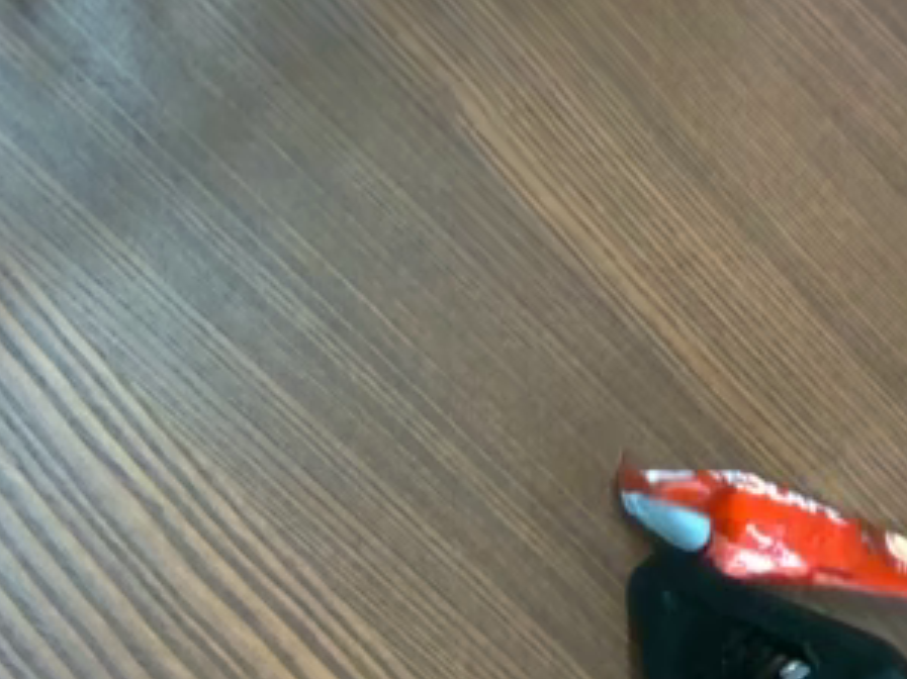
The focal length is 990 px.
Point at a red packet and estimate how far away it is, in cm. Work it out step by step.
Pixel: (775, 538)
Edge pixels: (800, 583), (825, 508)
Apparent span = sqrt((825 - 800)^2 + (583 - 508)^2) = 79 px
Actual span ≈ 2.3 cm
Distance from the camera = focal length * actual span / apparent span = 990 * 2.3 / 79 = 28.8 cm
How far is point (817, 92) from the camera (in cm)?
31.8
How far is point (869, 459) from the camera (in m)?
0.309
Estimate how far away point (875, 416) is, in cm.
31.1
